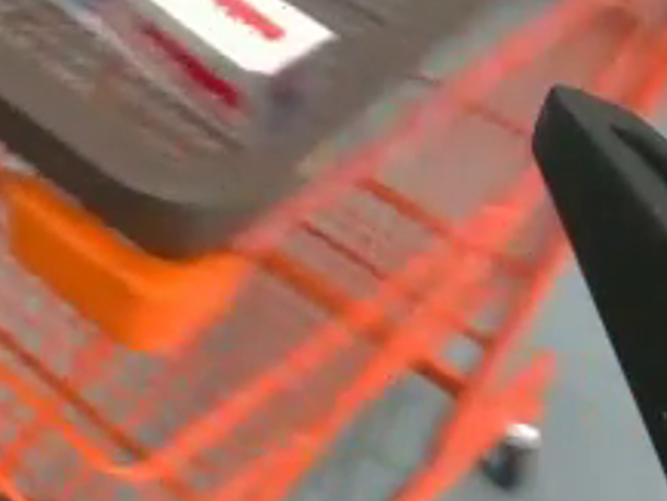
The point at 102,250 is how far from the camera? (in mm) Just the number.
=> 332
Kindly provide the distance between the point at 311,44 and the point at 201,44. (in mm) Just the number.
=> 40
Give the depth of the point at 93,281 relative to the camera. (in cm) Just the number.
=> 33.3
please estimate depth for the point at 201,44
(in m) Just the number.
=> 0.363
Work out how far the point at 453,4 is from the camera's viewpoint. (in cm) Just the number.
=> 34.0
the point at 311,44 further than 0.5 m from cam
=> no
